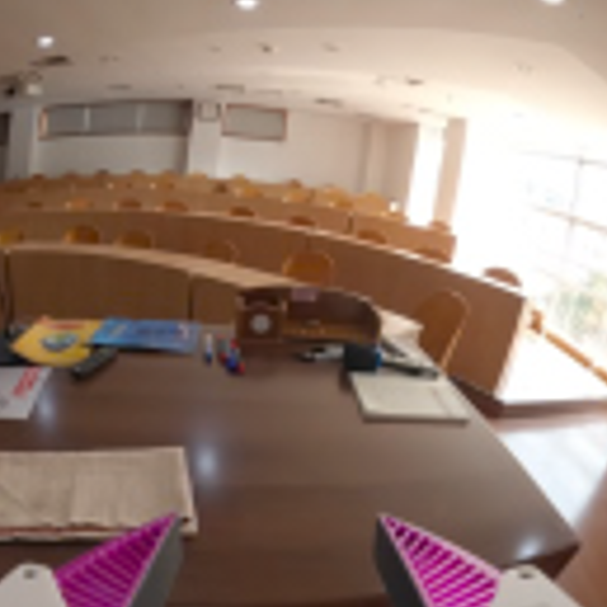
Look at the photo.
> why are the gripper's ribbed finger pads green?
They aren't green, they're magenta.
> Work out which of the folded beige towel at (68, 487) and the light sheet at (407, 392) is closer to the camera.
folded beige towel
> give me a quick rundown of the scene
It's a bright lecture hall with curved rows of wooden desks and chairs, seen from a dark brown table at the front. On the table are a folded beige cloth, some colourful booklets or papers, a few markers, a wooden desk organizer with a small clock, and a pale pad or notebook. Two magenta ribbed gripper fingers show at the bottom edge.
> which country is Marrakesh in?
Marrakesh is in Morocco.
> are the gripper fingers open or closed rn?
They're open, with a wide gap between them.
